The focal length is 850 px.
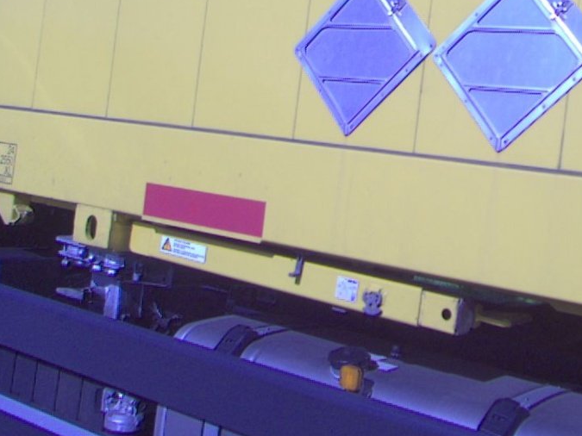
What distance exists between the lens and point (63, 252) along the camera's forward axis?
377cm

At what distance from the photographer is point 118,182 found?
9.37ft

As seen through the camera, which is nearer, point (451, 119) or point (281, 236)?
point (451, 119)

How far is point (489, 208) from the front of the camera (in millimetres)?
2024

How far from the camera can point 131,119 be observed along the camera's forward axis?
9.35ft

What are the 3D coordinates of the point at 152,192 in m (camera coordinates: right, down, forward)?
(-0.42, -0.08, 2.76)

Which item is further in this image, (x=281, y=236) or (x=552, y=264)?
(x=281, y=236)

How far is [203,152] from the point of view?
2.65 m

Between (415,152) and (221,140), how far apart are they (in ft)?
2.21

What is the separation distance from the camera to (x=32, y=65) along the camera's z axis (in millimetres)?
3174

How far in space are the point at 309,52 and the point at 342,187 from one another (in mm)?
391

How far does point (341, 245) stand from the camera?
2297mm

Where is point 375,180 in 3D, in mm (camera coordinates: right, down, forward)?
(226, -94, 2237)

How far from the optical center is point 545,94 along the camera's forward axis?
1949 mm

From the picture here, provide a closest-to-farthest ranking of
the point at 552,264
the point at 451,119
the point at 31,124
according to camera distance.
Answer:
the point at 552,264, the point at 451,119, the point at 31,124

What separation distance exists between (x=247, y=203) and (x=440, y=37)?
2.47 ft

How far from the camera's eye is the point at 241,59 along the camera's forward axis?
8.38 feet

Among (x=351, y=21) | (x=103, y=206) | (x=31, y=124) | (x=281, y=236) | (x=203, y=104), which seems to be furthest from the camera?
(x=31, y=124)

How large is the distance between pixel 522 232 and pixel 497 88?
0.35m

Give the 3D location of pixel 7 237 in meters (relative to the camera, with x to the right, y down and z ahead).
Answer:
(-1.24, 0.08, 4.03)

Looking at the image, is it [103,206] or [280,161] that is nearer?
[280,161]

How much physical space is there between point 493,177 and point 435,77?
0.30 metres

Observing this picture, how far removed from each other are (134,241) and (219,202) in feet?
1.38
